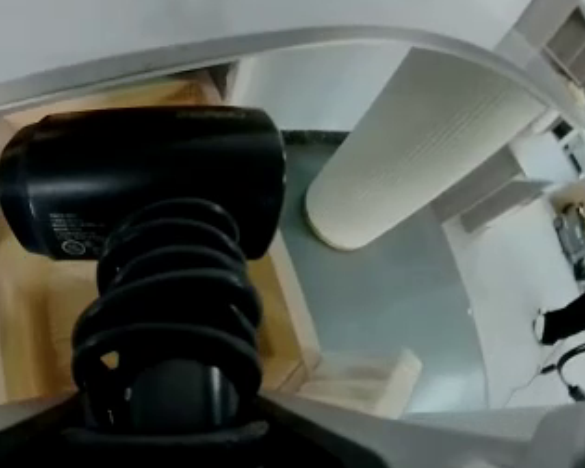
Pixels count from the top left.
From where this photo was taken, how far away is pixel (353, 90)? In inches, please.
41.0 inches or so.
Pixel (342, 342) vs pixel (416, 147): how much deeper into the scene is the first? In inches, please.
It's 10.0 inches deeper.
pixel (392, 51) further than 18 inches from cam
yes
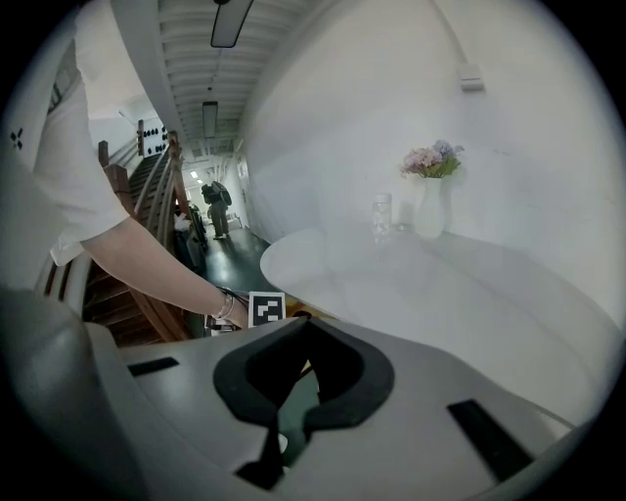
From where this photo was taken, how far away is pixel (390, 270)? In inches, please.
12.5 inches or so.
pixel (364, 247) further than 13 inches from cam
yes
